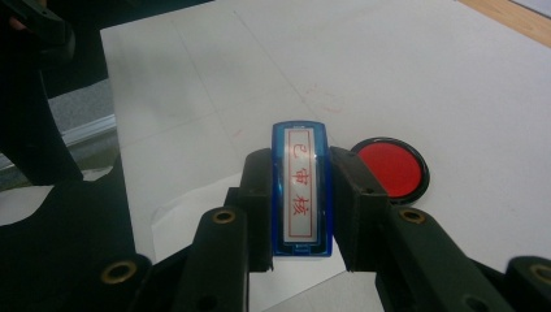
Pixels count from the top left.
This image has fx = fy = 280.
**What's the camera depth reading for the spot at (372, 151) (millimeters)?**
253 mm

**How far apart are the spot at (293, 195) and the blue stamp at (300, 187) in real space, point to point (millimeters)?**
4 mm

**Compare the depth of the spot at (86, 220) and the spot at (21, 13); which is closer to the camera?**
the spot at (21, 13)

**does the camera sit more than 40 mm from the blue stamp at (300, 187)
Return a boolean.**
true

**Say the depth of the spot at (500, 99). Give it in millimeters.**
296 mm

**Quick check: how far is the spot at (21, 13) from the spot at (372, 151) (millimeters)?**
293 mm

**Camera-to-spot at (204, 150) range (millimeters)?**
283 mm

